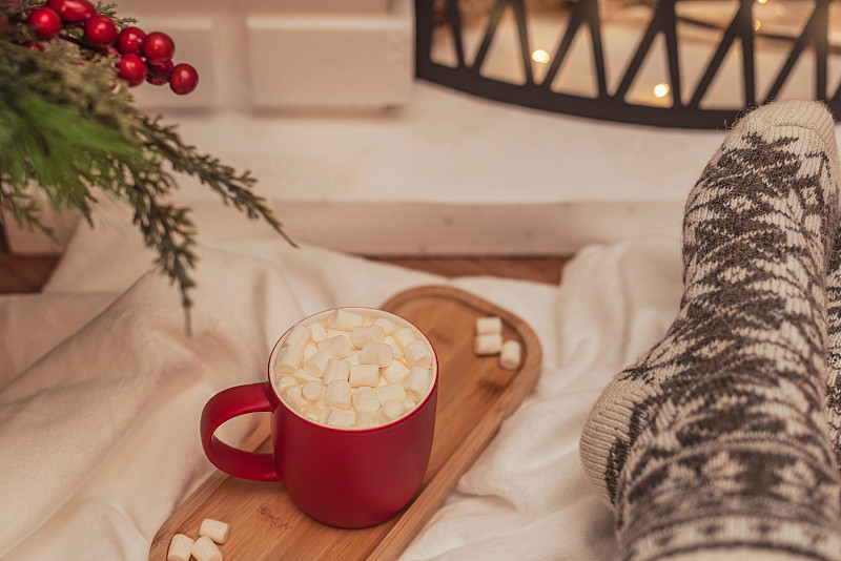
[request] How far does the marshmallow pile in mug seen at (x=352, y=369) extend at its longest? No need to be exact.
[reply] 83 millimetres
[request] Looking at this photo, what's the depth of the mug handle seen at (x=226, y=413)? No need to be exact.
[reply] 620 millimetres
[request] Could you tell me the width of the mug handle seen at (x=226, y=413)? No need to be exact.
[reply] 40 millimetres
